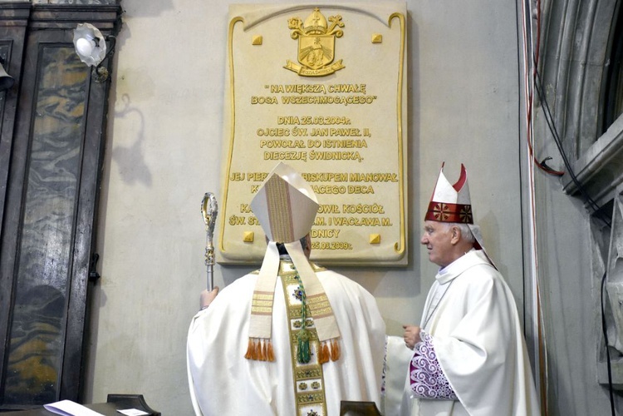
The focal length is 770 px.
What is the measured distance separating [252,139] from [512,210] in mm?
1802

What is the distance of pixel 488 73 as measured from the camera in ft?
17.4

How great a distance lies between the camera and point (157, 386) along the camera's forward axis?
503 centimetres

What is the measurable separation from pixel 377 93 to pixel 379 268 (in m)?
1.19

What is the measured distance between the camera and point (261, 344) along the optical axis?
379 centimetres

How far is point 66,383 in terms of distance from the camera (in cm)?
497

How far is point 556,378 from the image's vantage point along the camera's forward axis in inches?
187

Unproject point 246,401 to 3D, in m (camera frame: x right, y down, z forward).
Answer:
(-0.31, 0.93, 3.71)

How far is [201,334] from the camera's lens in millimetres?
3824

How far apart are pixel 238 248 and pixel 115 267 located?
880 mm

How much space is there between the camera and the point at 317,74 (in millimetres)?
5312

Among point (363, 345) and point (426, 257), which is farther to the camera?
point (426, 257)

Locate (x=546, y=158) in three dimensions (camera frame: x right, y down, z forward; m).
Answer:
(1.52, -0.32, 5.01)

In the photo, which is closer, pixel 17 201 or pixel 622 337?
pixel 622 337

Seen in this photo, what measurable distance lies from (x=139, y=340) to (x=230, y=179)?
122cm

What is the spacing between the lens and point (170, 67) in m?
5.54

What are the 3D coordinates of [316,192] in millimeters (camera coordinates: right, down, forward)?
(36, -102, 5125)

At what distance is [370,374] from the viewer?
3.88 metres

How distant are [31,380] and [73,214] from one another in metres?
1.12

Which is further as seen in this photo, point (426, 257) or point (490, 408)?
point (426, 257)

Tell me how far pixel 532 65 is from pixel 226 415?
3.05 meters
